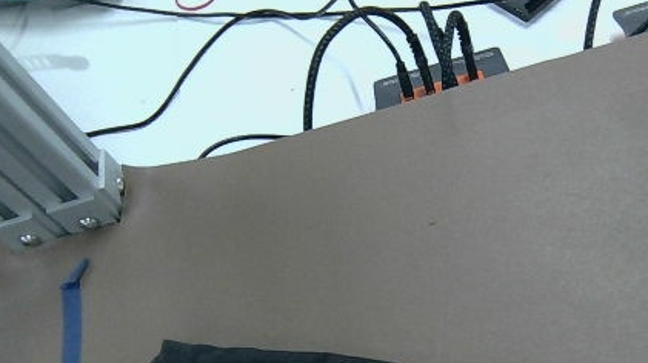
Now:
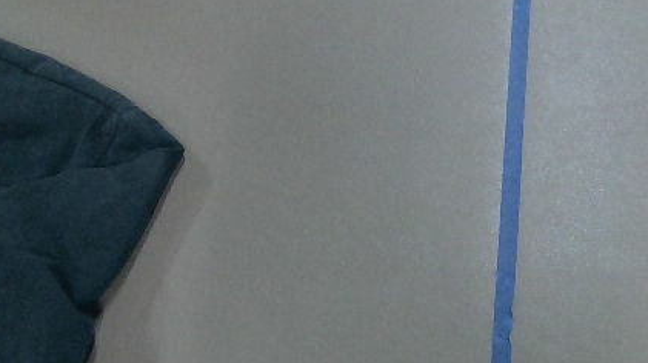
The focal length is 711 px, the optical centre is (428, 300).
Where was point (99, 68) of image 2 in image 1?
[398, 347]
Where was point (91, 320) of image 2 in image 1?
out of view
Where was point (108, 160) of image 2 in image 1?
out of view
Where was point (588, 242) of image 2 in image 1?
out of view
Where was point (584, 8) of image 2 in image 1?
out of view
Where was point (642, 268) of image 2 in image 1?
out of view
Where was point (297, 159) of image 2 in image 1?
out of view
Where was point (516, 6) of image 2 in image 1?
out of view
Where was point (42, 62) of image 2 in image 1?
[326, 362]
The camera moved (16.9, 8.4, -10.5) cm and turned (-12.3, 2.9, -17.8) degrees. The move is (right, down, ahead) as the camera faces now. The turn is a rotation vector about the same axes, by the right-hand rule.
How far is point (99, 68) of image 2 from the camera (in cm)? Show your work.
In image 1: (398, 347)
Lens distortion: small
With the camera's turn undone = (398, 347) rotated by (12.3, -2.9, 17.8) degrees = (372, 179)
Disparity in x = 372 - 99 = 273 px
Pixels from centre = 372 - 428 = -56 px
Depth = (focal length * move right - pixels from centre * move ahead) / disparity = (711 * 16.9 - (-56) * (-10.5)) / 273 = (12015.9 - 588) / 273 = 11427.9 / 273 = 41.9 cm
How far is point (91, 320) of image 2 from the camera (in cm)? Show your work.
In image 1: out of view, so can't triangulate
Depth ~ 36.9 cm
